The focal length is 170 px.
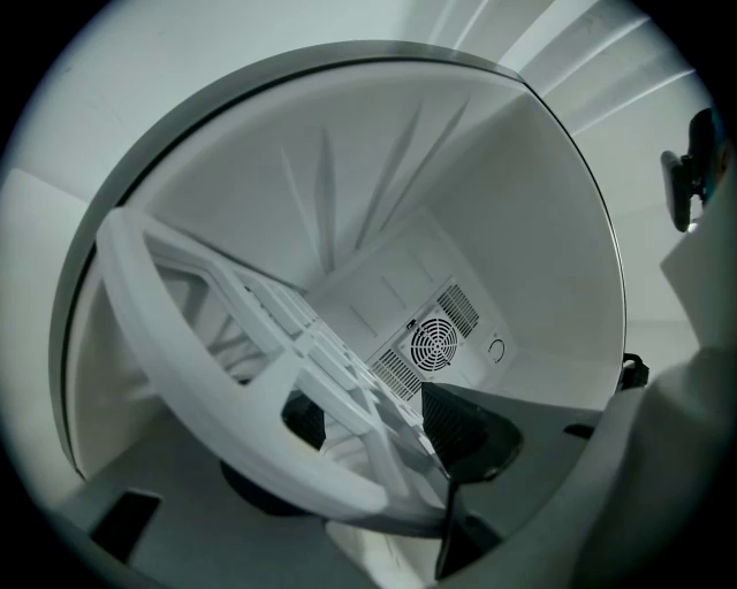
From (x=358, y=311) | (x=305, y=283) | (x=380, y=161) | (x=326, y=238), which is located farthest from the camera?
(x=358, y=311)

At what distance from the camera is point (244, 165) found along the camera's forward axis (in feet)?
0.091

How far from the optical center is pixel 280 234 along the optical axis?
0.204ft

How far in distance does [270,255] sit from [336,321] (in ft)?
0.535

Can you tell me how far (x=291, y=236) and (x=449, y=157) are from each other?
137mm

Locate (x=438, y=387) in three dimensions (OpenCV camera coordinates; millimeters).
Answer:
(34, 45, 78)

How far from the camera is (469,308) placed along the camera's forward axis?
0.267 metres

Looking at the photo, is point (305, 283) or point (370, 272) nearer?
point (305, 283)

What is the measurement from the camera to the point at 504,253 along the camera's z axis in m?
0.196

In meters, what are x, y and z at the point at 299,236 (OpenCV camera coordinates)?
(-0.033, -0.029, 0.076)

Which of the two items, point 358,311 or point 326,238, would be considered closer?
point 326,238

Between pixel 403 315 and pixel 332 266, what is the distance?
122 millimetres

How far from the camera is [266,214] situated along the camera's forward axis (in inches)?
1.86

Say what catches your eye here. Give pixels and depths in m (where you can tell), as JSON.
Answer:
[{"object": "shelf", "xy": [229, 381]}, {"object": "round fan grille", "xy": [435, 341], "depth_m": 0.245}]

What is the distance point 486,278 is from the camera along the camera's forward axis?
0.256 meters

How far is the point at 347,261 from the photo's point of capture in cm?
22.2

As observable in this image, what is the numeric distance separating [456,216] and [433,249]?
0.058m

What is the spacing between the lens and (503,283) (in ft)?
0.760
